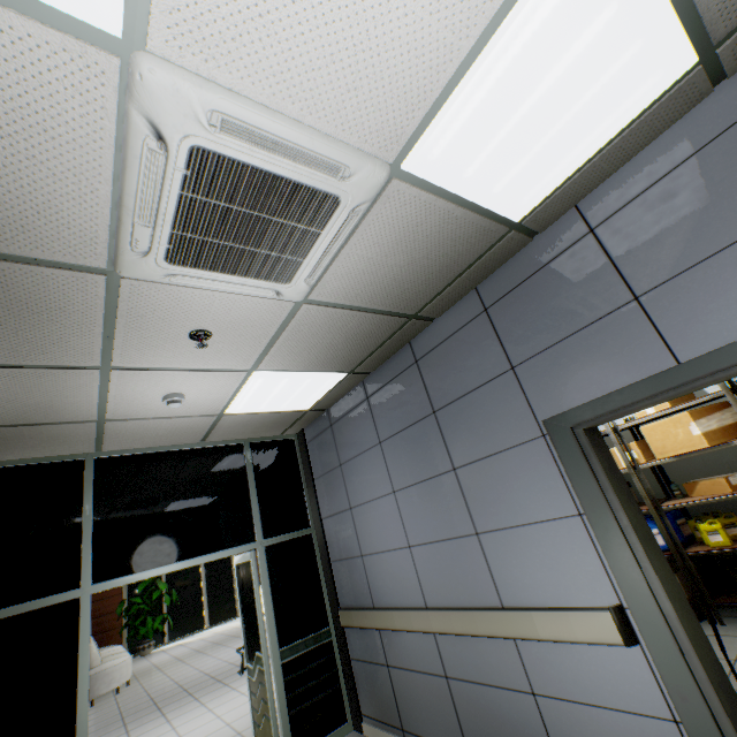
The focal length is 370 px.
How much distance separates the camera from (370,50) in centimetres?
123

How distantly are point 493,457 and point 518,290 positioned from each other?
3.91 ft

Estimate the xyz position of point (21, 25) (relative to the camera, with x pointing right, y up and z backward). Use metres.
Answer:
(-0.92, 0.90, -0.97)

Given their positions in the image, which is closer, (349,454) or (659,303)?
(659,303)

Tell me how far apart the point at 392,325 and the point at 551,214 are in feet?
4.37

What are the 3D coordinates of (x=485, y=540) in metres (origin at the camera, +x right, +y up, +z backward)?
(0.86, -1.26, -2.70)

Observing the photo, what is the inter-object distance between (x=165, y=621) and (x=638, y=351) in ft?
54.6

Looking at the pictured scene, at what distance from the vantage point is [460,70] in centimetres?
138

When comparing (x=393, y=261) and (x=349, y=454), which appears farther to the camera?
(x=349, y=454)

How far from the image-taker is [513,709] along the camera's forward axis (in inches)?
98.3

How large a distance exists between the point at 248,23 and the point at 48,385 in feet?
8.39

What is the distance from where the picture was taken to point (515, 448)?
2.53 meters

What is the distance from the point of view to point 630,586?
1947 mm

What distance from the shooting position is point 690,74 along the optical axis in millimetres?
1645

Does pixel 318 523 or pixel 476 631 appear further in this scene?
pixel 318 523

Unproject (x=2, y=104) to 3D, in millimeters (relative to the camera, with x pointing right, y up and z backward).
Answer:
(-1097, 793, -1105)

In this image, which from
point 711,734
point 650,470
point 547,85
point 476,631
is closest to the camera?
point 547,85

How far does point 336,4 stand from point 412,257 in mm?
1304

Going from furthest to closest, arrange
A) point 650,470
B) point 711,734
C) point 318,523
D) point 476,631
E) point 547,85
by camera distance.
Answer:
point 650,470
point 318,523
point 476,631
point 711,734
point 547,85

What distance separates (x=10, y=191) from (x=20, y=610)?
138 inches

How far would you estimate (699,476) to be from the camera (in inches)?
181

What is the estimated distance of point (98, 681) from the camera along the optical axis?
800 centimetres

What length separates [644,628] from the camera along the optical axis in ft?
6.22
